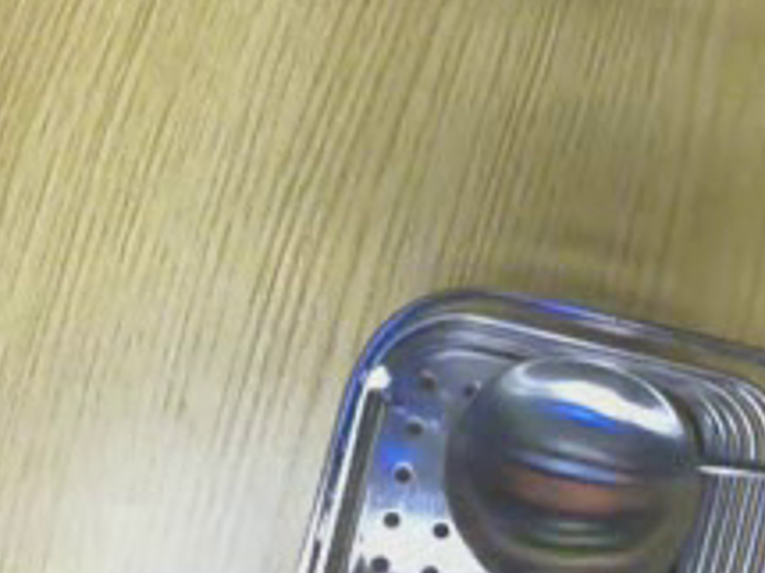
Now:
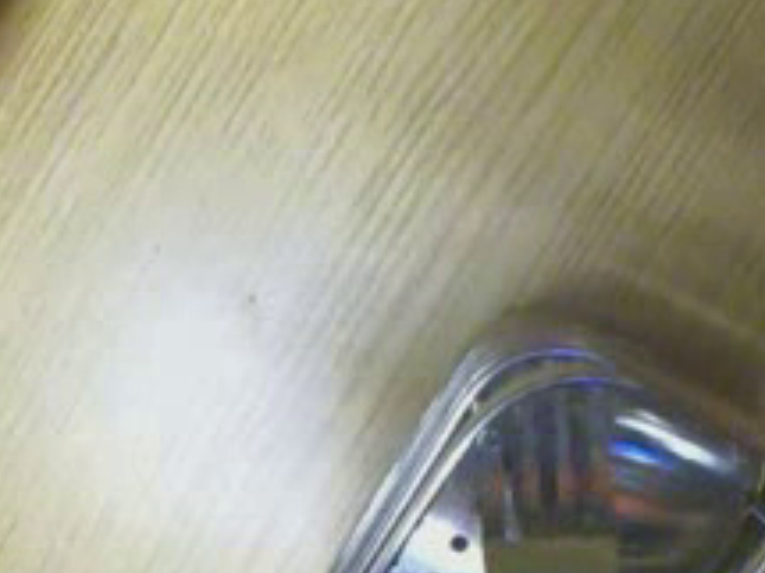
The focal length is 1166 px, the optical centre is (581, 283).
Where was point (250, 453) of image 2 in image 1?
[218, 554]
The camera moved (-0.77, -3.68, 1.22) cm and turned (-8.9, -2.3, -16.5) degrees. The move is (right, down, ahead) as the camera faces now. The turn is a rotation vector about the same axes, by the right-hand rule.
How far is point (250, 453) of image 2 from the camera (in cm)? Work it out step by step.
In image 1: (218, 554)
Lens distortion: too large to triangulate
Depth by eye ≈ 24.3 cm
